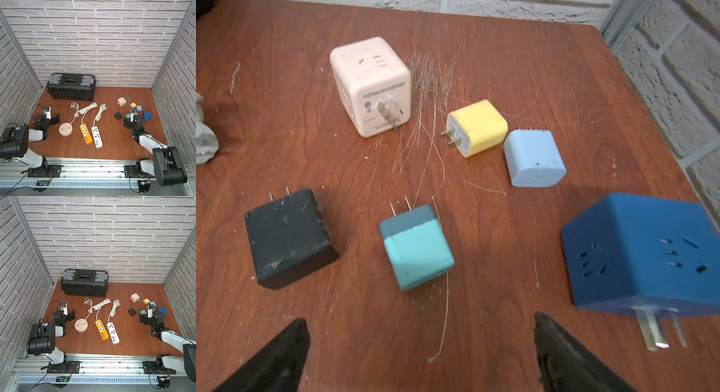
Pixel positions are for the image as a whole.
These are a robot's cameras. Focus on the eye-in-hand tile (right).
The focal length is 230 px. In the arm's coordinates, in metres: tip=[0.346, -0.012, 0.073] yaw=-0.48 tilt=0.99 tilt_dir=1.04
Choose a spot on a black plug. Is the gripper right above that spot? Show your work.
Black plug: pixel (288, 240)
Going straight down, the gripper lands at: (419, 335)
Gap right in the picture ≈ -0.086 m
Gap up in the picture ≈ 0.049 m
Picture right, in the arm's axes = (cos(yaw), sin(yaw)) = (cos(-0.48), sin(-0.48)) = (0.887, -0.462)
Picture up, in the arm's axes = (-sin(yaw), cos(yaw)) = (0.462, 0.887)
Move = gap right × picture right + gap up × picture up = -0.086 × (0.887, -0.462) + 0.049 × (0.462, 0.887) = (-0.054, 0.083) m
Target = tip + move = (0.346, -0.012) + (-0.054, 0.083) = (0.292, 0.071) m
Length of the move = √((-0.054)² + 0.083²) = 0.099 m
Lined up (within 0.02 m)? 0.099 ≥ 0.02, so no
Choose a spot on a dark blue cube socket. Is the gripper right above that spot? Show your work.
Dark blue cube socket: pixel (653, 255)
Going straight down, the gripper lands at: (419, 335)
Gap right in the picture ≈ 0.126 m
Gap up in the picture ≈ 0.036 m
Picture right, in the arm's axes = (cos(yaw), sin(yaw)) = (cos(-0.48), sin(-0.48)) = (0.887, -0.462)
Picture up, in the arm's axes = (-sin(yaw), cos(yaw)) = (0.462, 0.887)
Move = gap right × picture right + gap up × picture up = 0.126 × (0.887, -0.462) + 0.036 × (0.462, 0.887) = (0.128, -0.026) m
Target = tip + move = (0.346, -0.012) + (0.128, -0.026) = (0.474, -0.038) m
Length of the move = √(0.128² + (-0.026)²) = 0.131 m
Lined up (within 0.02 m)? 0.131 ≥ 0.02, so no
